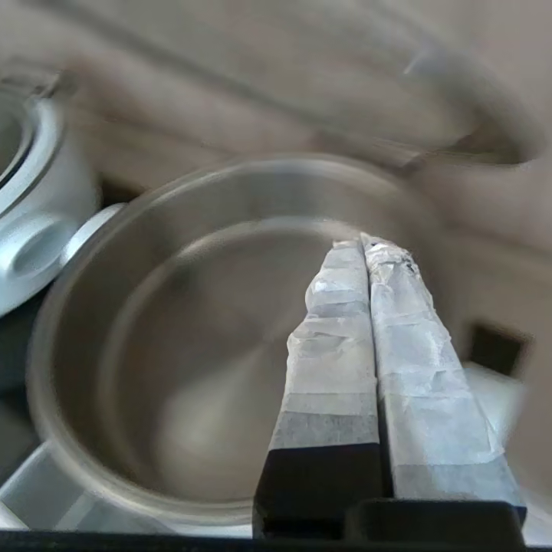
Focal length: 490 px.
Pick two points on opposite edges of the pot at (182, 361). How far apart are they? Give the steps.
Physical size ≈ 32.4 cm
Edge pixels: (85, 484), (344, 159)
Size in the image = √((344 - 85)² + (484 - 159)²) = 416 px
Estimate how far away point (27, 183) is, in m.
0.49
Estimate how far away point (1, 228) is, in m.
0.47
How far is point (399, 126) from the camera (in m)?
0.44
